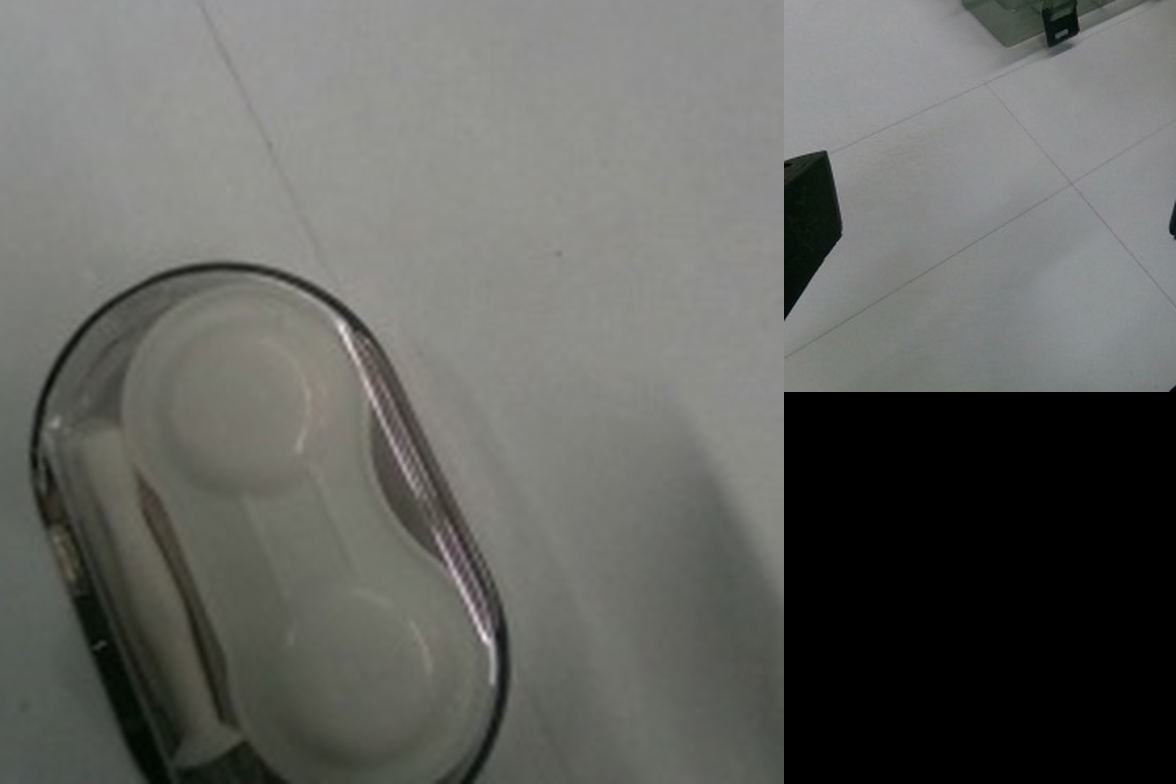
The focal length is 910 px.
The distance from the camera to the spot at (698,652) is 113 millimeters.
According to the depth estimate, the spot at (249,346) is 99 millimeters from the camera.
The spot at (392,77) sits 126 millimeters from the camera.
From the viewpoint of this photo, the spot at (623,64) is 128 millimeters away.
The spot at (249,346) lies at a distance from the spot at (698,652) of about 65 millimeters.
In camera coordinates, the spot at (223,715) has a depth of 91 millimeters.
